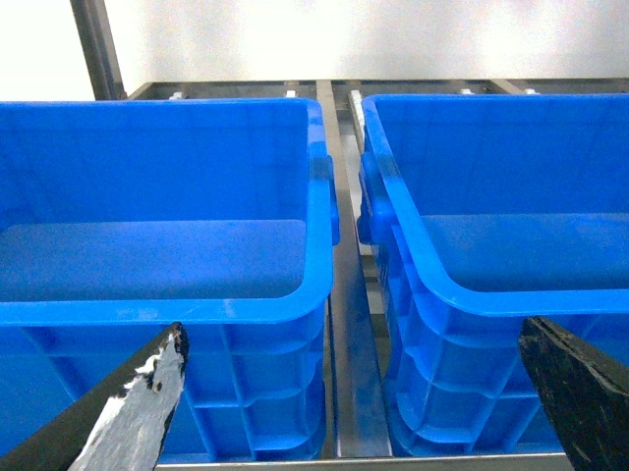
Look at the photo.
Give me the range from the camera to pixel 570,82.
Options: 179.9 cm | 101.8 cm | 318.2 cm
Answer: 101.8 cm
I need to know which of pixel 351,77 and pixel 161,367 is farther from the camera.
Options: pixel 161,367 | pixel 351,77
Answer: pixel 351,77
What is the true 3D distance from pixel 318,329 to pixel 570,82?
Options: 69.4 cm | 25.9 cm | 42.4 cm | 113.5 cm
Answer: 113.5 cm
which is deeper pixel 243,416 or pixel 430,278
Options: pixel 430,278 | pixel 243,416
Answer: pixel 243,416
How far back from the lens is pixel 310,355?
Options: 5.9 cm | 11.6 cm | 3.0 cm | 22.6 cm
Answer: 22.6 cm
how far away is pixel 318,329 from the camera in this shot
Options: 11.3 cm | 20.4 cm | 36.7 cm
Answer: 20.4 cm
